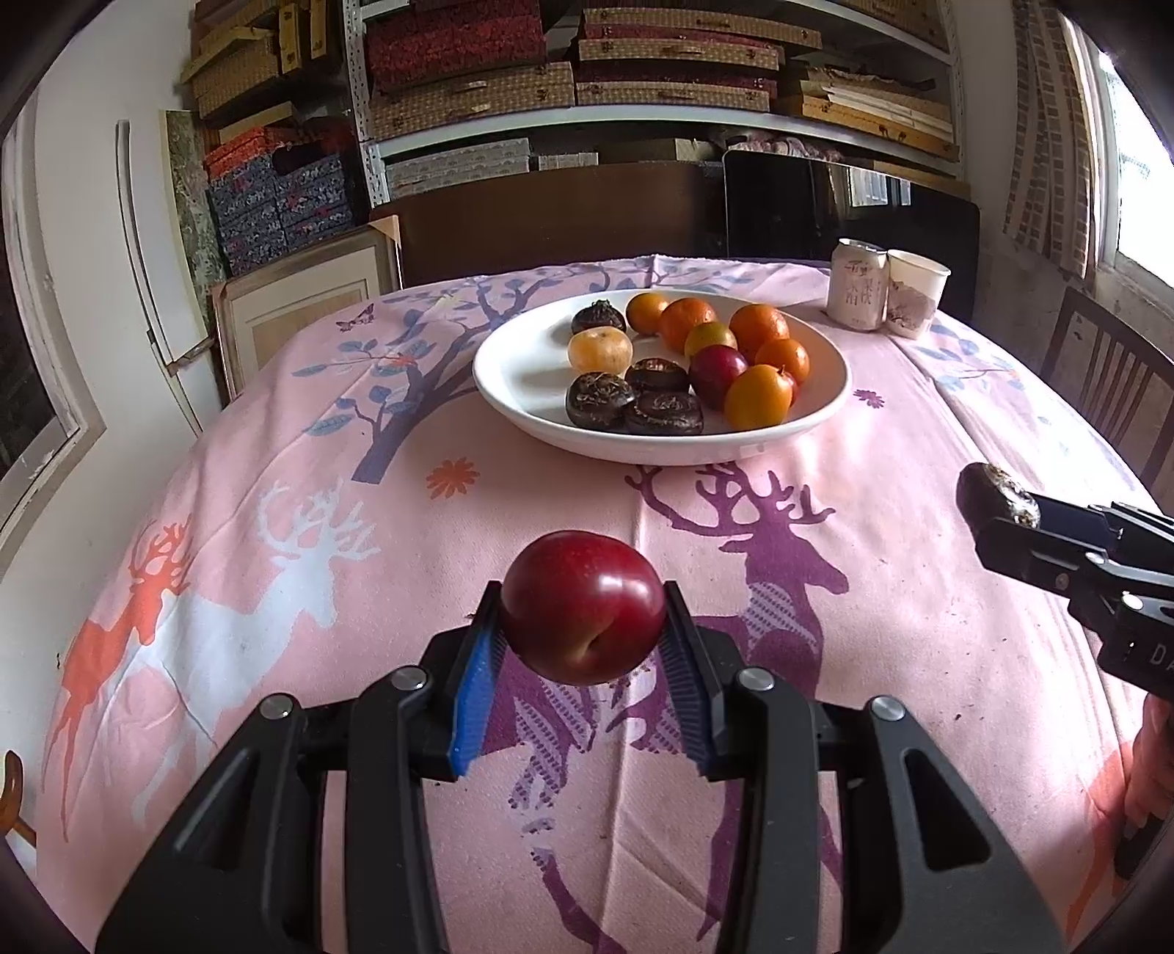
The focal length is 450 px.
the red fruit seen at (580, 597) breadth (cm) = 3.9
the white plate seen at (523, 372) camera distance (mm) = 319
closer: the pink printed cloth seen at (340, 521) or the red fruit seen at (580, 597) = red fruit
